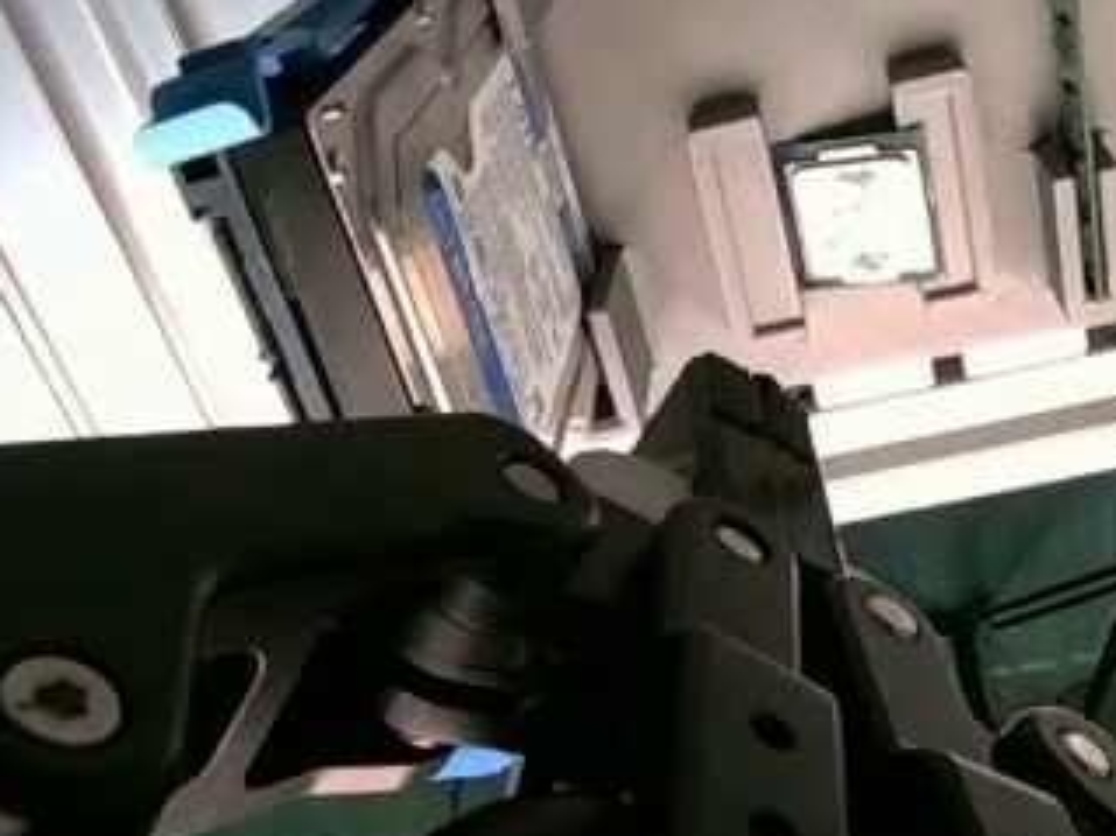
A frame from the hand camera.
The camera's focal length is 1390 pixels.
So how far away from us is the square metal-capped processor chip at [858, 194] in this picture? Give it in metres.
0.326 metres
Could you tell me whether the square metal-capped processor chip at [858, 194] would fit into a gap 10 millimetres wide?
no
